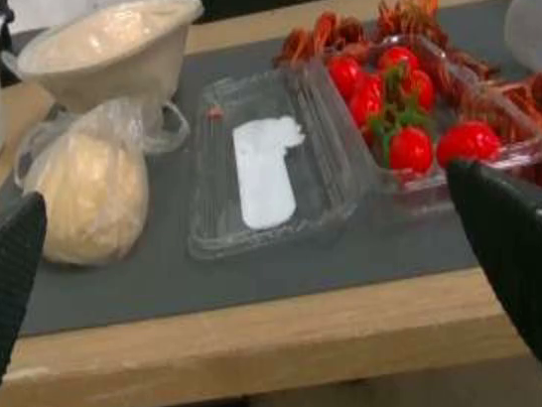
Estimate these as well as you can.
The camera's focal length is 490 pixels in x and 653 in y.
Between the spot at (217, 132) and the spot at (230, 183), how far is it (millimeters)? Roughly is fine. About 75 mm.
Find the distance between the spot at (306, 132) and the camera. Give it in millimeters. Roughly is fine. About 374 mm.
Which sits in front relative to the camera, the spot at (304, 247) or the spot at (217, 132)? The spot at (304, 247).
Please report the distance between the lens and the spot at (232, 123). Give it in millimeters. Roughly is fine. About 411 mm.
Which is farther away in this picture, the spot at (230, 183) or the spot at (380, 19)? The spot at (380, 19).
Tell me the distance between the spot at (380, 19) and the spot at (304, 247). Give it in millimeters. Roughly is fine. About 290 mm.
